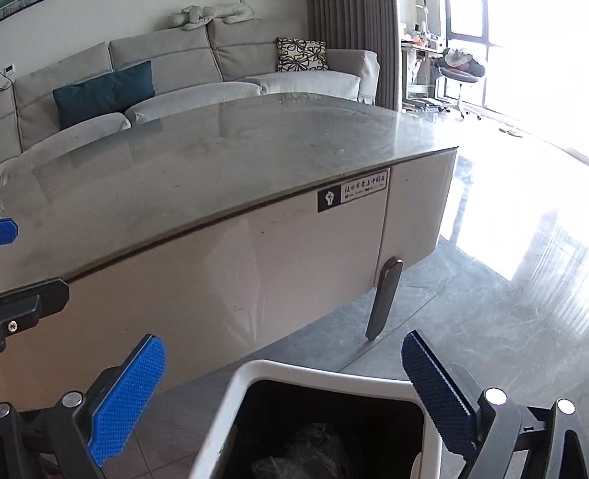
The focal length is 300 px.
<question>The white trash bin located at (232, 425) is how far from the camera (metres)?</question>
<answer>0.224</answer>
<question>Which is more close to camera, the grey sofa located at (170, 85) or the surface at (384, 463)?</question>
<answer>surface at (384, 463)</answer>
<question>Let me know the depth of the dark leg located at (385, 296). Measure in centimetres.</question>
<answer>52.9</answer>
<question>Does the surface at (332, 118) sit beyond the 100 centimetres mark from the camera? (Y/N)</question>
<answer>N</answer>
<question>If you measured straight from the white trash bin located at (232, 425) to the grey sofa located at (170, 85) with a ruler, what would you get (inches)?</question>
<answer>78.1</answer>
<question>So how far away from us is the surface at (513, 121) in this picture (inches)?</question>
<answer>102.7</answer>
